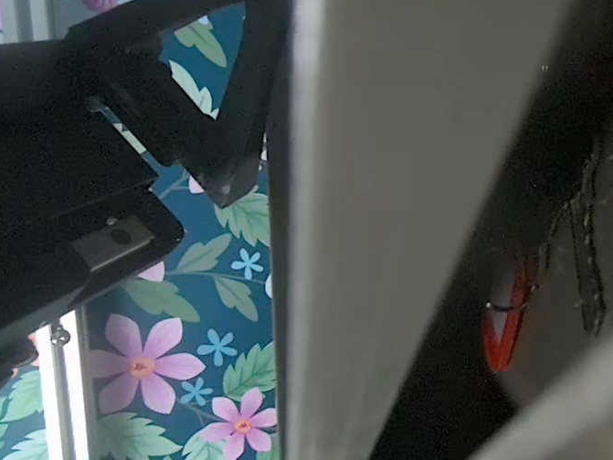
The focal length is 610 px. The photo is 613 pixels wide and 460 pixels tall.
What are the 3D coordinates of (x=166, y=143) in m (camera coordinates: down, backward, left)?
(-0.025, -0.225, 0.039)

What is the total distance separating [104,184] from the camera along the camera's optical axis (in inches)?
8.65

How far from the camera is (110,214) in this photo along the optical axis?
219 millimetres

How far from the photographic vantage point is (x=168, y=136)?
0.737 ft

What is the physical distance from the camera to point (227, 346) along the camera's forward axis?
712 millimetres

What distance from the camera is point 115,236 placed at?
0.718 ft

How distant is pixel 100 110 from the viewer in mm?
233

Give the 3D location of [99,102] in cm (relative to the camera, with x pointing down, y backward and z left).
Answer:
(-3.6, -23.0, 5.8)

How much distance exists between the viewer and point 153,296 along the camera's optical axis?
27.52 inches

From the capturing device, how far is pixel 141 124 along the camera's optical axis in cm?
22.5

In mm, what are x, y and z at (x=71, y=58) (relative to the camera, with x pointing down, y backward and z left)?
(-46, -219, 62)

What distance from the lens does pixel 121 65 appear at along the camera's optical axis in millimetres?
220
